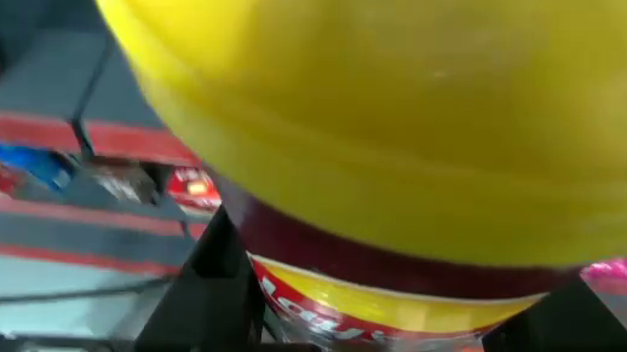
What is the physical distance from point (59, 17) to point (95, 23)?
0.046 metres

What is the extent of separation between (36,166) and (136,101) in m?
0.480

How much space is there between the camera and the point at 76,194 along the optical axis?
0.899 metres

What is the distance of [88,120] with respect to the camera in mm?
469

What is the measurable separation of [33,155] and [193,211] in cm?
31.5

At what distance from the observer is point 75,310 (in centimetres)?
130.5

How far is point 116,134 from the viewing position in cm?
47.2

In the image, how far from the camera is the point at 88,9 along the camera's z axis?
1.755ft

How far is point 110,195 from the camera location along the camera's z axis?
2.925ft

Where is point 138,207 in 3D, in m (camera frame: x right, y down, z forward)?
(-0.382, 0.068, 0.880)

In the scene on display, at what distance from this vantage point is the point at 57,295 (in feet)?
4.275

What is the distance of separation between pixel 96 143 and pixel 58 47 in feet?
0.455

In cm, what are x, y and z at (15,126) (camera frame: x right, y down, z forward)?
(-35.3, -5.9, 48.2)

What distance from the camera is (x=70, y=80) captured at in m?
0.492

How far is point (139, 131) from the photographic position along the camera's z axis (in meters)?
0.466

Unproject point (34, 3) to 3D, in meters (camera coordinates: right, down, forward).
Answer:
(-0.368, -0.229, 0.534)
